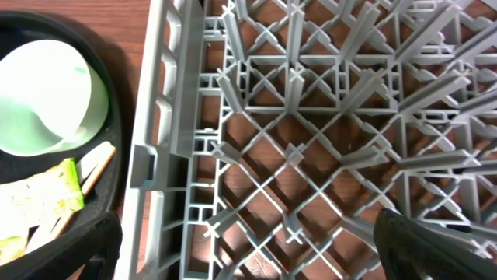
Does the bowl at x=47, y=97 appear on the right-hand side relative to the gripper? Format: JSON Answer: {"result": false}
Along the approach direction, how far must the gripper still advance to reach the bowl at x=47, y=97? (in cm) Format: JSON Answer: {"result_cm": 20.7}
